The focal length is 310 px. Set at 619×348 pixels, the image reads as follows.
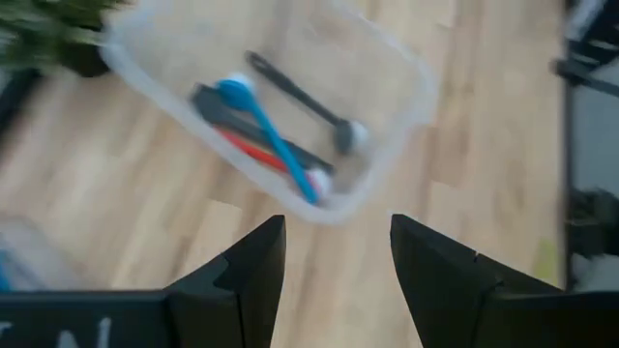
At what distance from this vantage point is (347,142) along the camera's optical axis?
1.309 ft

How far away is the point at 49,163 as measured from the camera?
1.205 ft

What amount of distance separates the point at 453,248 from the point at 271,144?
1.110 feet

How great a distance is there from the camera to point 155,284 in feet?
1.138

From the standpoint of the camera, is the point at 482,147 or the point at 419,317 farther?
the point at 482,147

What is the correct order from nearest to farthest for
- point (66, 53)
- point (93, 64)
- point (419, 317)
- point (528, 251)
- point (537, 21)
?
1. point (419, 317)
2. point (66, 53)
3. point (93, 64)
4. point (528, 251)
5. point (537, 21)

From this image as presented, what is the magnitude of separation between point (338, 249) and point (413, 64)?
0.304 meters

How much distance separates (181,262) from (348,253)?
0.197 meters

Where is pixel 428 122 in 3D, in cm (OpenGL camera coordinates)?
(16.9, 7.9, -45.2)

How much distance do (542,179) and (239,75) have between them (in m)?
0.449

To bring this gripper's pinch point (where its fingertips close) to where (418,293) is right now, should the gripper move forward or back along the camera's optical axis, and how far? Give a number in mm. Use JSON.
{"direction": "back", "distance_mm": 25}

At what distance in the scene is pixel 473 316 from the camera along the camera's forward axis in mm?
61

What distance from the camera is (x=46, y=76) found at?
39.6 centimetres

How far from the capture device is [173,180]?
381 mm

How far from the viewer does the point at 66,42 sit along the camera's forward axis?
28.9 cm

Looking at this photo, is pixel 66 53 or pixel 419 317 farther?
pixel 66 53

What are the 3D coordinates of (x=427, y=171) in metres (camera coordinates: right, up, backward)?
(0.158, 0.008, -0.430)

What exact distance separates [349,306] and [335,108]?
25.8 centimetres

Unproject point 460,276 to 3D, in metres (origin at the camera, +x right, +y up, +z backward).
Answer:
(0.031, -0.021, -0.065)

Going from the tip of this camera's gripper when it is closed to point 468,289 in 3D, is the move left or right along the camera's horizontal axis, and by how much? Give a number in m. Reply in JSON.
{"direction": "right", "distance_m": 0.021}

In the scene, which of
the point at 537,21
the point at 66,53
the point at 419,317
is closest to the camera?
the point at 419,317

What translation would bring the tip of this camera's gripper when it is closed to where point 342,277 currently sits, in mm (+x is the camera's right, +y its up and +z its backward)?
(27, -102, -267)

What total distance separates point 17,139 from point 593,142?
0.796 metres

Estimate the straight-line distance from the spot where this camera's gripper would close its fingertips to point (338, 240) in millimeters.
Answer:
285

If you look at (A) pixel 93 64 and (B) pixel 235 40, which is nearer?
(A) pixel 93 64

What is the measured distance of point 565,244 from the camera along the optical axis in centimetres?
42.6

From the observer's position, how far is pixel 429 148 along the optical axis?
1.446ft
